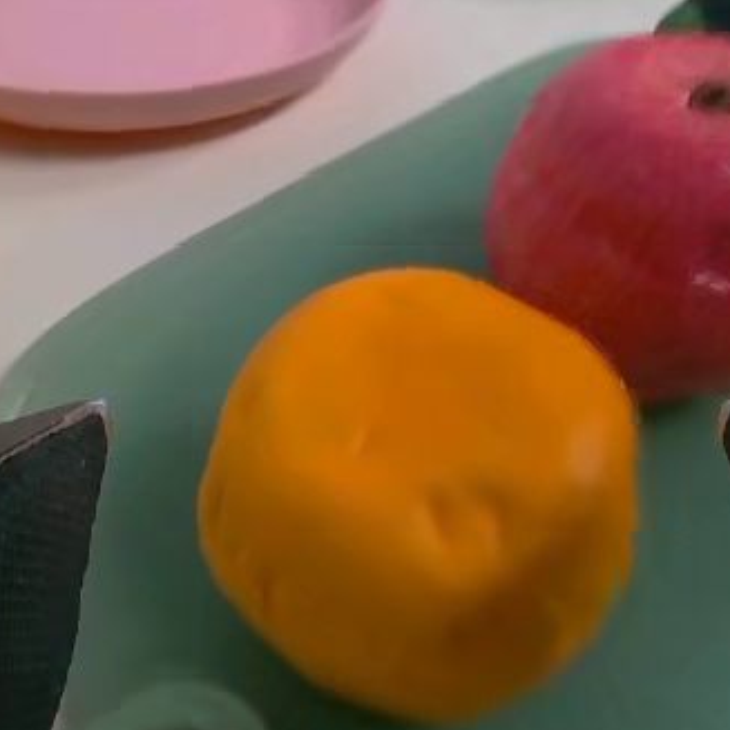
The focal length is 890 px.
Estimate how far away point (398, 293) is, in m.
0.14
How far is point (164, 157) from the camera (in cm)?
26.5
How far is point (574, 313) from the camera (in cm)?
17.2
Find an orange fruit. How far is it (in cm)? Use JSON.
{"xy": [416, 481], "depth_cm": 11.7}
